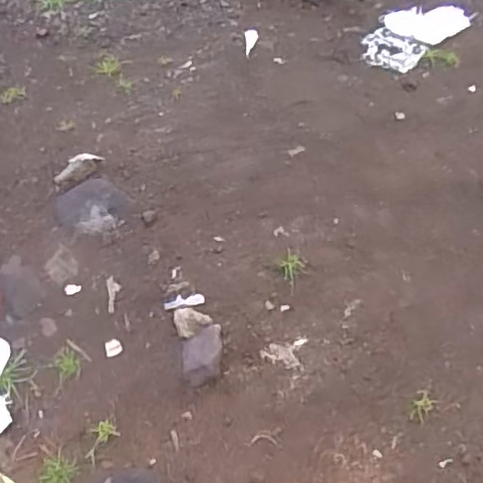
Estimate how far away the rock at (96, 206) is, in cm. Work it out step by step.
Edges: (55, 206), (129, 206)
True size ~ 20.9 cm
Apparent size = 129 - 55 = 74 px
Focal length ~ 580 px
Distance from the camera = focal length * true size / apparent size = 580 * 20.9 / 74 = 163.8 cm
